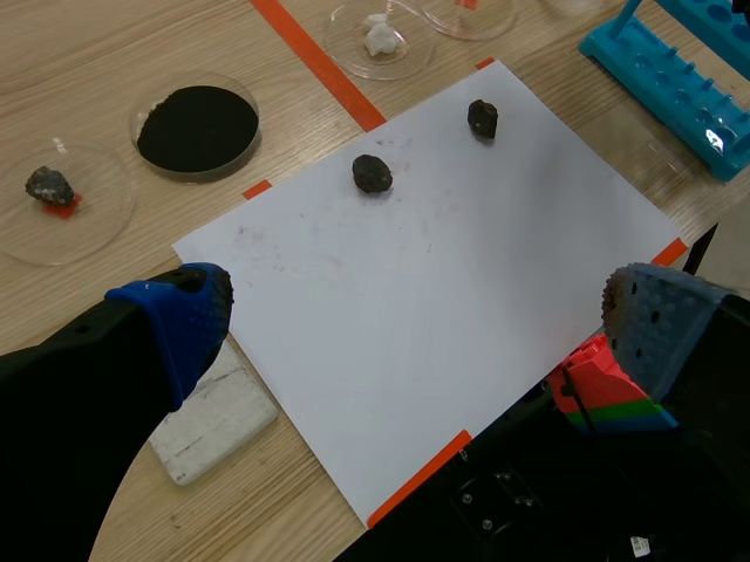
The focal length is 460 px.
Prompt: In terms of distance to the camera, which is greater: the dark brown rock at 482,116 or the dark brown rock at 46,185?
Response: dark brown rock at 482,116

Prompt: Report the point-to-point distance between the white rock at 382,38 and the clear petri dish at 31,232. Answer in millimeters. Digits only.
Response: 293

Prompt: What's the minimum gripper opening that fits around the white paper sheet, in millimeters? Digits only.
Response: 213

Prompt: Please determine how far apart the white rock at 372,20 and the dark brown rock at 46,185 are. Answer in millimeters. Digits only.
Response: 276

